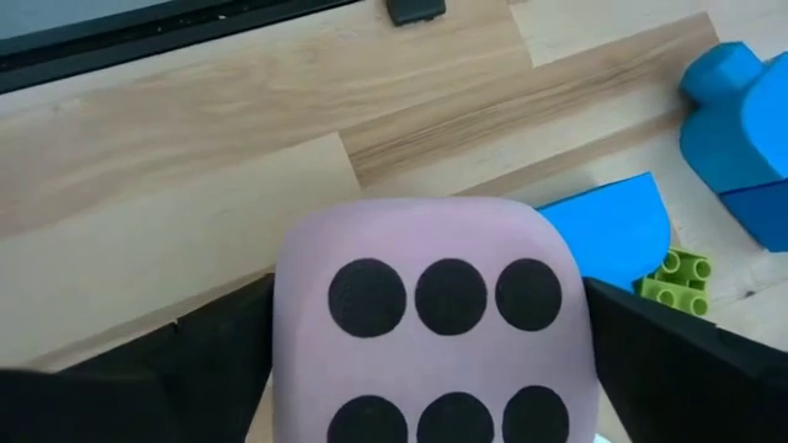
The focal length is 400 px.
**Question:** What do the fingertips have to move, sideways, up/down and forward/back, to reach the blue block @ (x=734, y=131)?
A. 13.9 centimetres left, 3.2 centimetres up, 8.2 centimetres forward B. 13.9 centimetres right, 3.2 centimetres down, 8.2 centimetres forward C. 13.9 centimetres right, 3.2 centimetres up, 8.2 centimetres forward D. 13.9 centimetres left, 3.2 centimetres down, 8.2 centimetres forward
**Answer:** C

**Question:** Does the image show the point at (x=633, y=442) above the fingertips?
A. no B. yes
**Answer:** A

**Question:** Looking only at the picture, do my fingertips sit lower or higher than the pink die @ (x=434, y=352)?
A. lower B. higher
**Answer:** B

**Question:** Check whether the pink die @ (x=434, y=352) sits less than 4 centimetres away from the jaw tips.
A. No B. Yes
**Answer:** B

